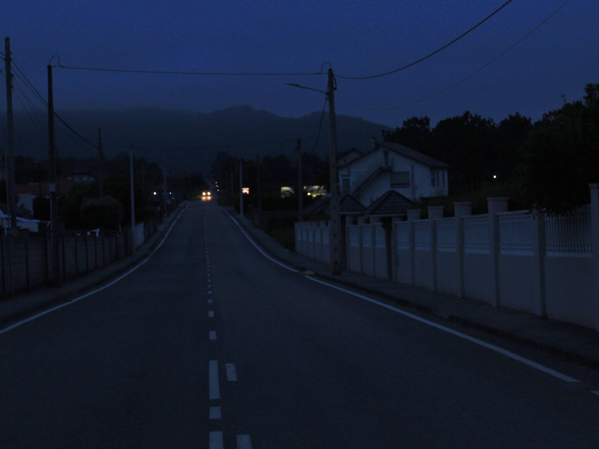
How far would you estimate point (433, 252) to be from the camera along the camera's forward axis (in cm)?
2608

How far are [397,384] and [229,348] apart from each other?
427cm

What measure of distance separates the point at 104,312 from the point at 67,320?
2.12 meters

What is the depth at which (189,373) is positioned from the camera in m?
11.6

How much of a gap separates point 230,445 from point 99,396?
2.99m

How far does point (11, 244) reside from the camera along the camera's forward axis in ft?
95.4

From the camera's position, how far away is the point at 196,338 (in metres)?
15.7

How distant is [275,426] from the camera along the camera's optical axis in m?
8.21

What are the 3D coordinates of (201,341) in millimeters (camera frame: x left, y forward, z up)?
(1725, 15148, -2064)

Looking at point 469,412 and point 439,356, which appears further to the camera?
point 439,356

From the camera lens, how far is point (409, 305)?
74.4ft

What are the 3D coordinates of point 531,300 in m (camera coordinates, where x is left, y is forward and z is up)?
(-4.61, 17.64, -1.52)

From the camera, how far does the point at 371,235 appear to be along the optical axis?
120 ft

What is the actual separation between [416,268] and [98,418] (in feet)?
68.5

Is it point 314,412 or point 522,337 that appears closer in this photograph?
point 314,412

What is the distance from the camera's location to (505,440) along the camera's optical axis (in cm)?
765

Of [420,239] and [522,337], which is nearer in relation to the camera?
[522,337]

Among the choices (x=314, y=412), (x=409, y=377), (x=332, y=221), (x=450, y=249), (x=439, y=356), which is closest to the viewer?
(x=314, y=412)

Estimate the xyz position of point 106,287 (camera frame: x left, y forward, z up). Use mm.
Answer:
(8012, 35486, -2622)

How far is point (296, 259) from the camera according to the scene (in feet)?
192

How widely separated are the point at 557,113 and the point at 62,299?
1882 centimetres

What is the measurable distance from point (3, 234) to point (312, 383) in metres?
27.4

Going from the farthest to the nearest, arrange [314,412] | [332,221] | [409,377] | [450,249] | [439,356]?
[332,221], [450,249], [439,356], [409,377], [314,412]
